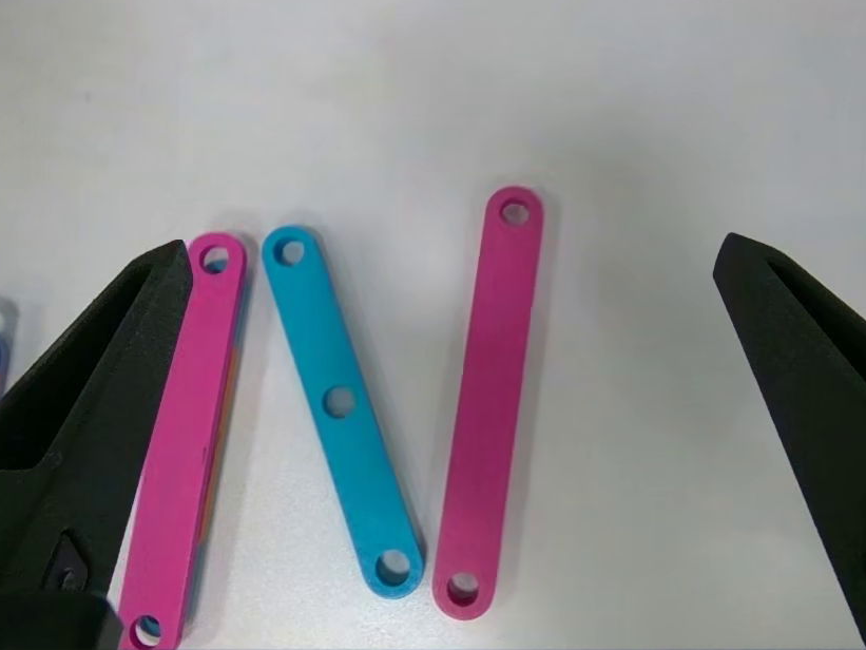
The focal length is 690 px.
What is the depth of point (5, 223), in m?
0.241
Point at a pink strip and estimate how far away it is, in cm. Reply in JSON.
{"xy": [515, 216], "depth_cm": 21.8}
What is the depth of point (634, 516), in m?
0.196
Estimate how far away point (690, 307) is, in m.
0.206
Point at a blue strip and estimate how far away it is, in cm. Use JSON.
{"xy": [304, 290], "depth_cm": 21.5}
